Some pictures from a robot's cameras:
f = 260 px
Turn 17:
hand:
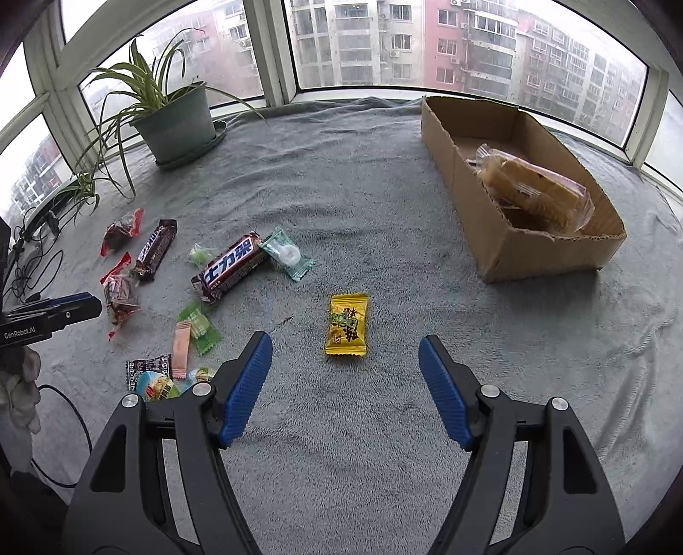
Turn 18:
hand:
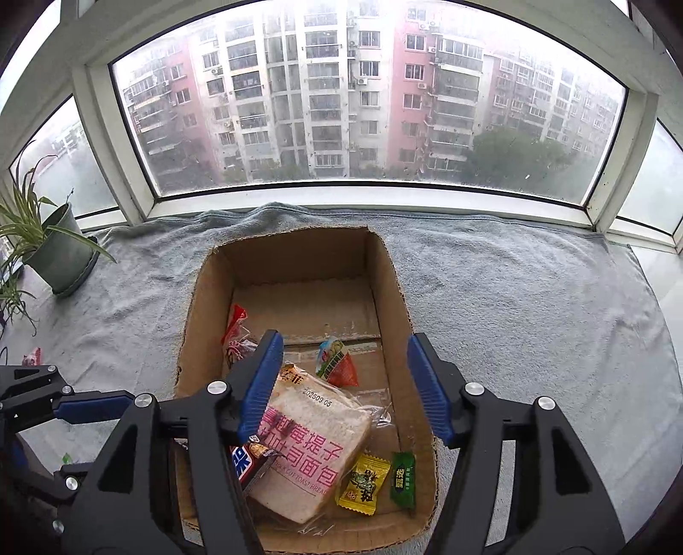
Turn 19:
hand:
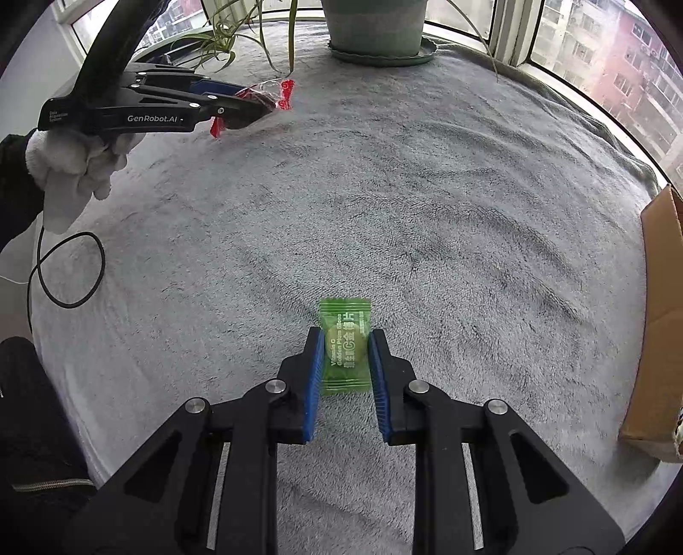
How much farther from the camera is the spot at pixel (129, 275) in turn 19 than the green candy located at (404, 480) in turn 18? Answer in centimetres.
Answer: 2.8 centimetres.
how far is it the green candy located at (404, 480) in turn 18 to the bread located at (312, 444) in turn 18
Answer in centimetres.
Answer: Roughly 7.2 centimetres.
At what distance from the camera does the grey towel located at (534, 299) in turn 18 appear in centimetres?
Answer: Roughly 25.5 centimetres.
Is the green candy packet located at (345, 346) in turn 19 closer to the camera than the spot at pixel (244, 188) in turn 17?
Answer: Yes.
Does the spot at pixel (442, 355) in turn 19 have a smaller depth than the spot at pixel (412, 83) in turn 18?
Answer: Yes.
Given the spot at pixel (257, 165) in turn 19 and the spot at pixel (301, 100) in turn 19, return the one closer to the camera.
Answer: The spot at pixel (257, 165) in turn 19.
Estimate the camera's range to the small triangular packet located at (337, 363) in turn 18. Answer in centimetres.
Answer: Roughly 19.6 centimetres.
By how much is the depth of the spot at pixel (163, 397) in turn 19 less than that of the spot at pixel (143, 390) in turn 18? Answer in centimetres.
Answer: 6.7 centimetres.
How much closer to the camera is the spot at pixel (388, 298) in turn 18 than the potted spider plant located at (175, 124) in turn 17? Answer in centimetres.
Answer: 7.7 centimetres.
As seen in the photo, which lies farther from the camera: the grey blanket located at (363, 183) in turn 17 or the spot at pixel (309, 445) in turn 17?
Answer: The grey blanket located at (363, 183) in turn 17.
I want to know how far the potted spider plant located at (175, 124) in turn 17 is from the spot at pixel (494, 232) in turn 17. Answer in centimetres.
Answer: Roughly 43.4 centimetres.
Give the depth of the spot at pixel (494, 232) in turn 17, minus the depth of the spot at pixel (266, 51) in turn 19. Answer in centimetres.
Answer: -14.0 centimetres.
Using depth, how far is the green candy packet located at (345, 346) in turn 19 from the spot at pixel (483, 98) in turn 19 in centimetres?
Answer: Roughly 28.6 centimetres.
